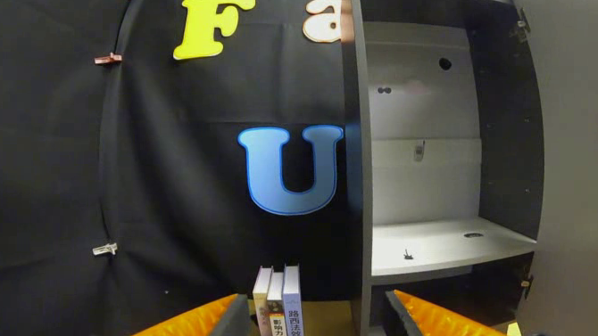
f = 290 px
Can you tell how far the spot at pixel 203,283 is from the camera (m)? around 0.890 m
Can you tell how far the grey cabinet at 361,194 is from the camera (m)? around 0.417 m
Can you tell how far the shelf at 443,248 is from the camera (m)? around 0.474 m
